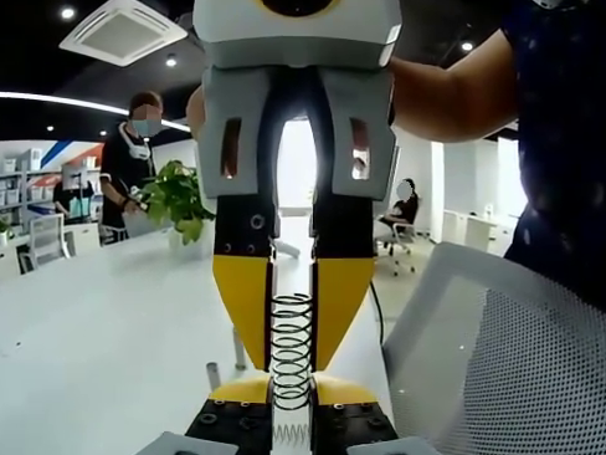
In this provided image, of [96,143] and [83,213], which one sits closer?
[83,213]

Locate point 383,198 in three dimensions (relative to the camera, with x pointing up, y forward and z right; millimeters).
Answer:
(12, 98, 31)

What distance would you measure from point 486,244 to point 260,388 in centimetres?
356.1

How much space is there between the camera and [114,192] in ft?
3.812

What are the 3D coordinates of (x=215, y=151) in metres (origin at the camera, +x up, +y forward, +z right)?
(0.031, 0.097, -0.034)

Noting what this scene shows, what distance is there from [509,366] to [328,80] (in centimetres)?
24.5

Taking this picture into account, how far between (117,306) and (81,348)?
173mm

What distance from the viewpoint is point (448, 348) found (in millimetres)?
231

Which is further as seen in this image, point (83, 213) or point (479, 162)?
point (479, 162)

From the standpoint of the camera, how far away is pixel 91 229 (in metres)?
2.457

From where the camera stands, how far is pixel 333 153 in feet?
0.329

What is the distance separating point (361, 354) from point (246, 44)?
1.163 feet

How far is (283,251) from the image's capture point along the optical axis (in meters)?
0.847

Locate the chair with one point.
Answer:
(527,382)

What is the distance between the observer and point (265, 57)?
0.095 metres

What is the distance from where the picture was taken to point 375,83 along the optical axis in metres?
0.102

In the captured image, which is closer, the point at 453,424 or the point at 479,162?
the point at 453,424

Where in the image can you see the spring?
(292, 363)

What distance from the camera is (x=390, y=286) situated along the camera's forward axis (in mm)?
2728
